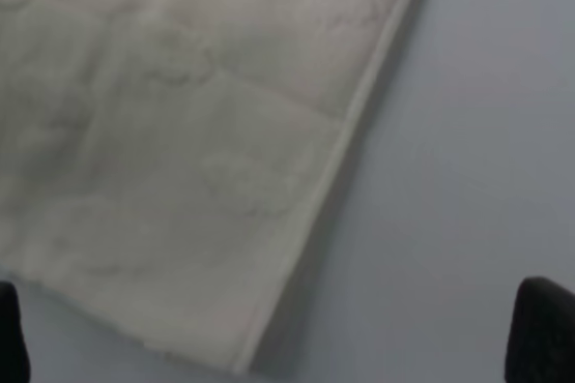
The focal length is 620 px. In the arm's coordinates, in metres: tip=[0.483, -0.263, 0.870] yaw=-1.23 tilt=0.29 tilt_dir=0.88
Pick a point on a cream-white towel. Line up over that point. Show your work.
Cream-white towel: at (145, 63)
Spot straight below the gripper: (305, 163)
Gap right in the image ~ -0.070 m
Gap up in the image ~ 0.042 m
Image right, in the arm's axes = (cos(yaw), sin(yaw)) = (cos(-1.23), sin(-1.23)) = (0.334, -0.942)
Image up, in the arm's axes = (-sin(yaw), cos(yaw)) = (0.942, 0.334)
Move = gap right * image right + gap up * image up = -0.070 * (0.334, -0.942) + 0.042 * (0.942, 0.334) = (0.016, 0.080) m
Target = tip + move = (0.483, -0.263) + (0.016, 0.080) = (0.499, -0.183) m
Distance to move = sqrt(0.016**2 + 0.080**2) = 0.082 m
Already lined up (within 0.02 m)? 0.082 >= 0.02, so no
